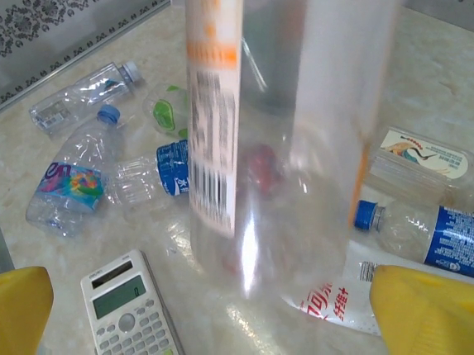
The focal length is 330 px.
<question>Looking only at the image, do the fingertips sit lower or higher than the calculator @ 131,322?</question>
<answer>higher</answer>
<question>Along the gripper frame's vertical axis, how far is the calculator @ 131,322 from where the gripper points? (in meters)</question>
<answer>down: 0.227</answer>
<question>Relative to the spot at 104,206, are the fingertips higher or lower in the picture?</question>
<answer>lower</answer>
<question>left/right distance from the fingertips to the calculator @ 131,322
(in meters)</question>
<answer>left: 0.082</answer>
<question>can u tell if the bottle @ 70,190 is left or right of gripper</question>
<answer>left</answer>
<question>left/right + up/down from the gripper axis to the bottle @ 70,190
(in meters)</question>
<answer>left: 0.172 / down: 0.137</answer>
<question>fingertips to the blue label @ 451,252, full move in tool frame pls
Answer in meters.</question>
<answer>right: 0.212 / down: 0.123 / forward: 0.149</answer>
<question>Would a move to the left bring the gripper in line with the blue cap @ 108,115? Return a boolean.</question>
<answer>true</answer>
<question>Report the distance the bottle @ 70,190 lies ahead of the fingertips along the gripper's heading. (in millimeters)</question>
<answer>280</answer>
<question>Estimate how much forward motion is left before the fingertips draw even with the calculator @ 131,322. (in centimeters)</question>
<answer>16.2</answer>
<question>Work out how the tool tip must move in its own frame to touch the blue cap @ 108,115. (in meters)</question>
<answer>left: 0.149 / down: 0.077 / forward: 0.397</answer>
